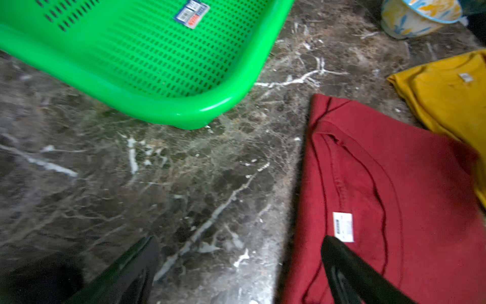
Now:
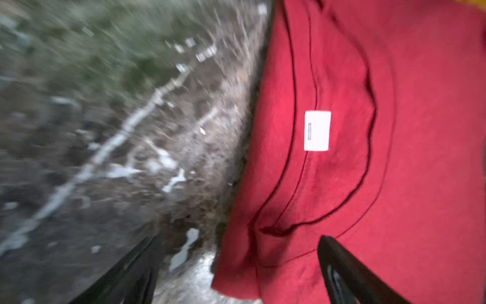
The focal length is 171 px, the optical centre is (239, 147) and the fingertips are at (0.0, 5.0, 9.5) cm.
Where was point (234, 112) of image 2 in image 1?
[281, 206]
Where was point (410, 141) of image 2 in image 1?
[418, 238]
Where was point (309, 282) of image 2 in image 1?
out of view
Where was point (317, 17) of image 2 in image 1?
[334, 147]
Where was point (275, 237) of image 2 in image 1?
out of view
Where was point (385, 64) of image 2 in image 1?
[386, 179]
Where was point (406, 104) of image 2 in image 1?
[408, 208]
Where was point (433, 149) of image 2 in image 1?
[438, 246]
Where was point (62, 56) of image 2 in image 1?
[181, 169]
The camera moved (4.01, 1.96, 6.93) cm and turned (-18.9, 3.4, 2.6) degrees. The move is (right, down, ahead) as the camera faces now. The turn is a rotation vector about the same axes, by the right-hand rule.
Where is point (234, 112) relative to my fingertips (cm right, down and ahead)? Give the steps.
Same point in image 1: (281, 206)
Lens distortion: small
Corrected for the turn = (281, 206) rotated by (18.9, -3.4, -2.6) degrees = (270, 145)
Shift in x = 270 - 234 = 36 px
Pixels from centre = 270 - 239 = 31 px
Depth = (focal length × move right - pixels from centre × move ahead) / shift = (171 × 4.01 - 31 × 6.93) / 36 = (685.71 - 214.83) / 36 = 470.88 / 36 = 13.1 cm
Right of the camera = (x - centre x) × depth / focal length = (234 - 239) × 13.1 / 171 = -0.4 cm
Down from the camera = (y - centre y) × depth / focal length = (112 - 147) × 13.1 / 171 = -2.7 cm
Offset = (right, down, depth) - fingertips = (-0.4, -2.7, 13.1) - (0.0, 5.0, 9.5) = (-0.4, -7.7, 3.6) cm
Between the fingers? no
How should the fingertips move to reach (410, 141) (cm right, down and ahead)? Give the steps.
Same point in image 1: (418, 238)
Lens distortion: small
Corrected for the turn = (418, 238) rotated by (18.9, -3.4, -2.6) degrees = (385, 165)
Shift in x = 385 - 410 = -25 px
Pixels from centre = 385 - 239 = 146 px
Depth = (focal length × move right - pixels from centre × move ahead) / shift = (171 × 4.01 - 146 × 6.93) / (-25) = (685.71 - 1011.78) / (-25) = -326.07 / (-25) = 13.0 cm
Right of the camera = (x - centre x) × depth / focal length = (410 - 239) × 13.0 / 171 = 13.0 cm
Down from the camera = (y - centre y) × depth / focal length = (141 - 147) × 13.0 / 171 = -0.5 cm
Offset = (right, down, depth) - fingertips = (13.0, -0.5, 13.0) - (0.0, 5.0, 9.5) = (13.0, -5.5, 3.5) cm
Between the fingers? no
